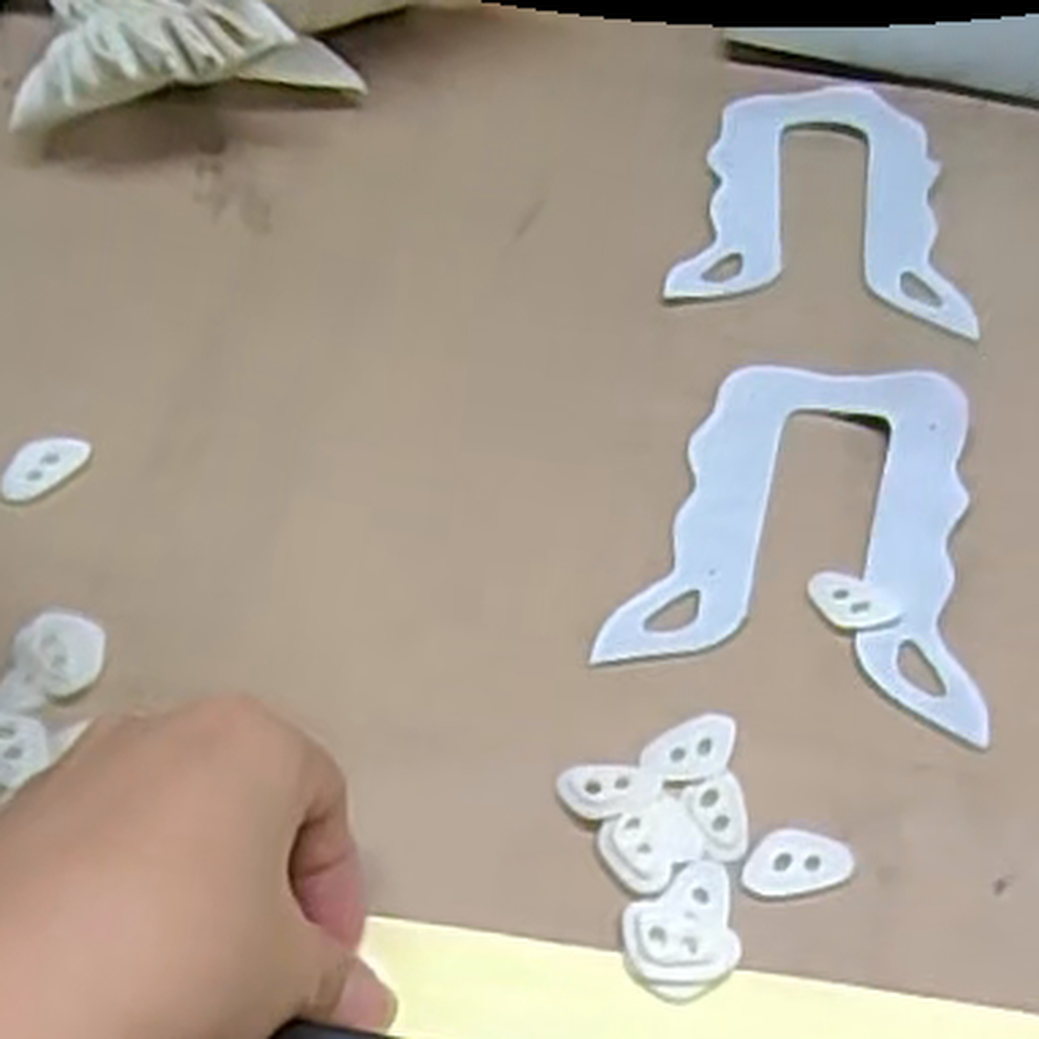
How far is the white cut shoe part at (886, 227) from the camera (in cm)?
55.9
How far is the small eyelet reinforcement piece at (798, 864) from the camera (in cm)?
38.2
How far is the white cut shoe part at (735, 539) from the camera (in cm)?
44.9
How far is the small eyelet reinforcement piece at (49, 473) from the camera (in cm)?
45.1
